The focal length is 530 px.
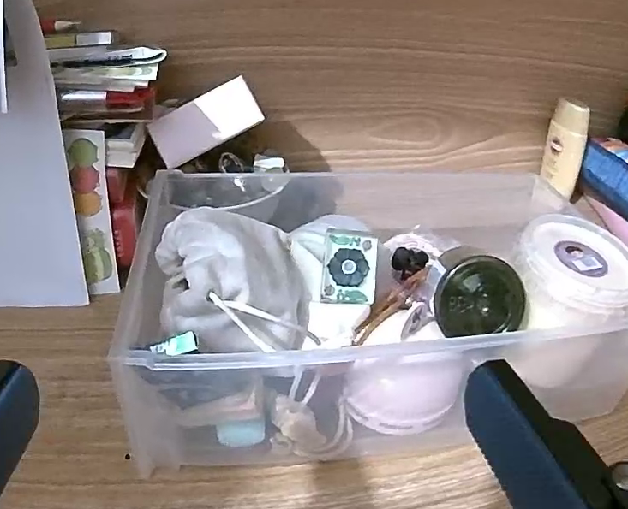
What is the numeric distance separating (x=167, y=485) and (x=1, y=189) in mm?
179

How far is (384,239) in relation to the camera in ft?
1.112

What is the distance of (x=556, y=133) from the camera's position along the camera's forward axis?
430 millimetres

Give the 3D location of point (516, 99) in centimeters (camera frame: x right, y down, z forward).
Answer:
(18.5, -13.6, 43.7)

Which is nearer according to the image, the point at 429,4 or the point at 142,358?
the point at 142,358

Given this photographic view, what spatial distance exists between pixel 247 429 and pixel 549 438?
0.136 metres

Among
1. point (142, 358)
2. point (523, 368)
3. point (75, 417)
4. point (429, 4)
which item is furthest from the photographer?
point (429, 4)

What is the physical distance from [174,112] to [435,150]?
0.767 feet

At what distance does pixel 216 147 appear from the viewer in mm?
348

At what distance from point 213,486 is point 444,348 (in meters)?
0.113

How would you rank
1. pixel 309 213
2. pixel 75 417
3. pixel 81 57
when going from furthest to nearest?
pixel 309 213
pixel 81 57
pixel 75 417

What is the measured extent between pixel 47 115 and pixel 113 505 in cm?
18.9

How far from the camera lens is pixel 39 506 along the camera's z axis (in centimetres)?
18.5

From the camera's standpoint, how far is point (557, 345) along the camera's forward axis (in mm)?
200

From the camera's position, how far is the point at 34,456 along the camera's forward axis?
206 millimetres

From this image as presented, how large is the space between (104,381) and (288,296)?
0.109 meters

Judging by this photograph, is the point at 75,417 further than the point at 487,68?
No

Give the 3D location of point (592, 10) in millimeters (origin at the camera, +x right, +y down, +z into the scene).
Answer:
(265, -219, 404)

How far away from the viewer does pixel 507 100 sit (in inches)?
17.16

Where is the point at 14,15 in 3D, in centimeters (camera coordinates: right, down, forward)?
(-13.6, -10.9, 19.6)

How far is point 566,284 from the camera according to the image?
20.4 centimetres

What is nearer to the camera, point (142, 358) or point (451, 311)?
point (142, 358)

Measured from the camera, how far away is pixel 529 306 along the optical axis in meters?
0.217
